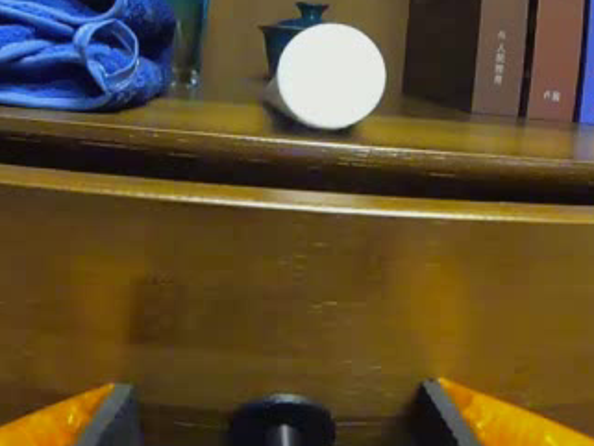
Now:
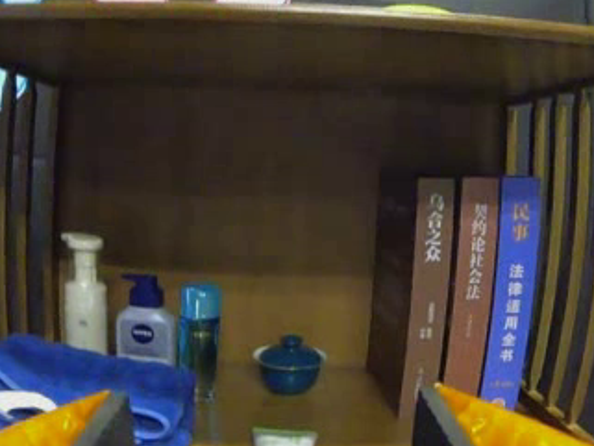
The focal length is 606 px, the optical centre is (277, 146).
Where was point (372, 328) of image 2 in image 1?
[413, 24]
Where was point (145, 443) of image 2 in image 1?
[77, 29]
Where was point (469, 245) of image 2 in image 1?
out of view
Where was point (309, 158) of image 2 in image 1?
out of view
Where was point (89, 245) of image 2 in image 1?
out of view
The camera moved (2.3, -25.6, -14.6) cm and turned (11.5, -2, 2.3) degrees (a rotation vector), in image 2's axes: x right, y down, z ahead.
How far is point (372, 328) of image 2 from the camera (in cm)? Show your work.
In image 1: (413, 24)
Lens distortion: too large to triangulate
Estimated depth: about 65.8 cm
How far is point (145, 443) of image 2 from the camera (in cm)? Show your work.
In image 1: (77, 29)
Lens distortion: too large to triangulate
Estimated depth: about 39.3 cm
